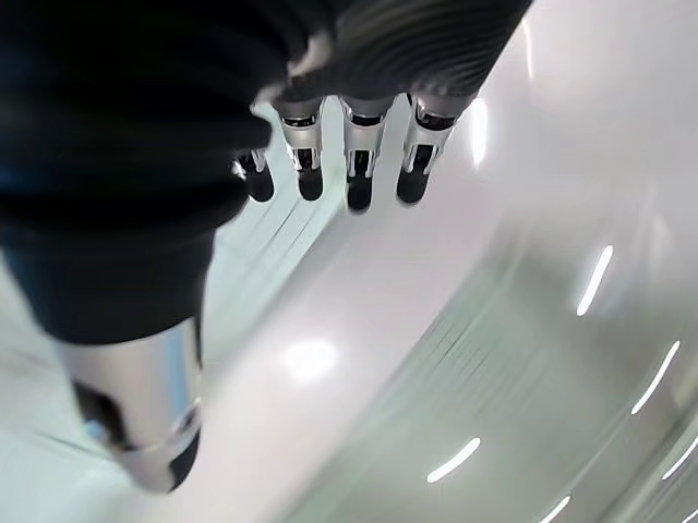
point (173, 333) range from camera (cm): 6.8
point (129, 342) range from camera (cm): 6.3
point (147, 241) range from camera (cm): 5.4
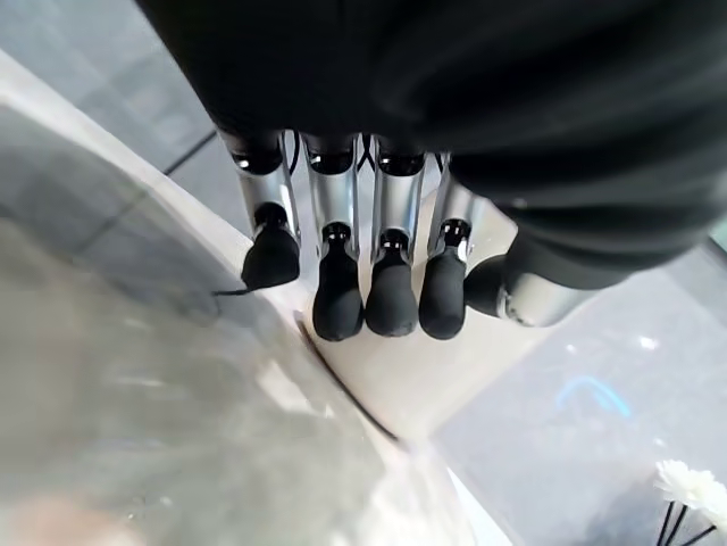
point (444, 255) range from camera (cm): 12.7
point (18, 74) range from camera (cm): 12.2
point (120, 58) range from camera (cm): 40.2
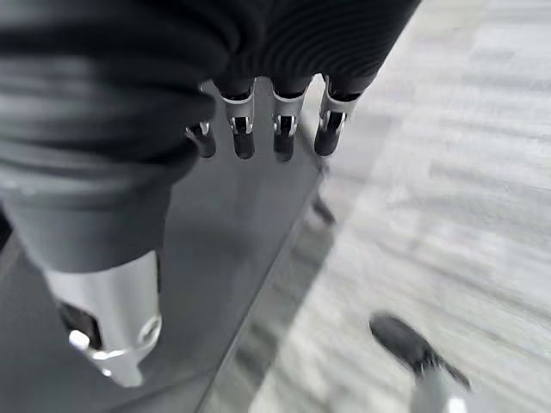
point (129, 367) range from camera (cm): 8.1
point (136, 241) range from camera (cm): 6.8
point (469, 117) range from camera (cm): 60.4
